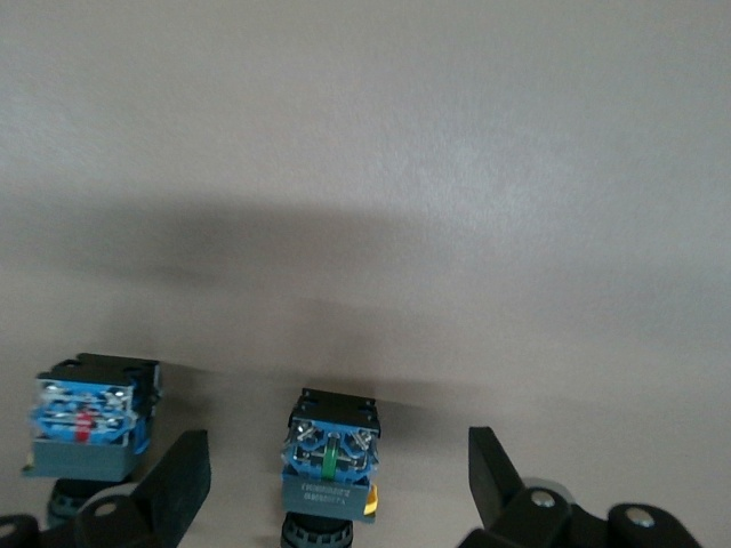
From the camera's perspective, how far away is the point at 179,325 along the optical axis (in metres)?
0.187

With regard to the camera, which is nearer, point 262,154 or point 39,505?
point 262,154

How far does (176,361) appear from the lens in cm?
19.0

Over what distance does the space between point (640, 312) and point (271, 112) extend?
0.178 meters

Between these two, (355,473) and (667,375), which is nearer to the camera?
(355,473)

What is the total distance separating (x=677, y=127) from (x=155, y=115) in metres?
0.212

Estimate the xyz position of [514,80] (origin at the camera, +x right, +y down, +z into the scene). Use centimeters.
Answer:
(5.9, -7.8, 17.6)

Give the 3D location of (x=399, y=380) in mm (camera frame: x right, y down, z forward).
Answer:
(14, 46, 194)

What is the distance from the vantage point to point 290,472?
0.172 metres

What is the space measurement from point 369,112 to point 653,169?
0.395 ft

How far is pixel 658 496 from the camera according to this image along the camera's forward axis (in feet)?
0.672

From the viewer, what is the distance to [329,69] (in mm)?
173

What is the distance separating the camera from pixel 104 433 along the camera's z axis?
16.3 centimetres

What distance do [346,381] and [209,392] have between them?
60mm

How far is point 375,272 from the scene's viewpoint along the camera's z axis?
0.186 metres

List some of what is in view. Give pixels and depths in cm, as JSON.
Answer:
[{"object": "green-striped button", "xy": [331, 461], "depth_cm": 17.0}, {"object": "red-striped button", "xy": [87, 424], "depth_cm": 16.2}]

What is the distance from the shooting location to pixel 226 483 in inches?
7.85
